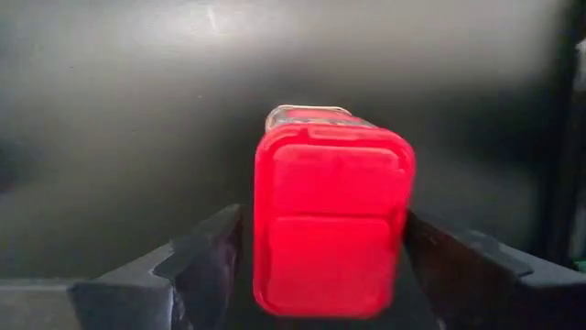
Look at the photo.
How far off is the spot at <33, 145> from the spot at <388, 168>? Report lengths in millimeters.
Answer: roughly 188 millimeters
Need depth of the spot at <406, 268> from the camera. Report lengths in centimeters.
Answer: 19.3 centimeters or so.
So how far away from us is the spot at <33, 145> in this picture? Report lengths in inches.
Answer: About 6.4 inches from the camera.
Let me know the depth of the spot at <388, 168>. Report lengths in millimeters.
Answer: Estimated at 88 millimeters.
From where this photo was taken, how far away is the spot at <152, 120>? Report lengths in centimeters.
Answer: Looks like 16.0 centimeters.
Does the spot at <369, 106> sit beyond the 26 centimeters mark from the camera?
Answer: No
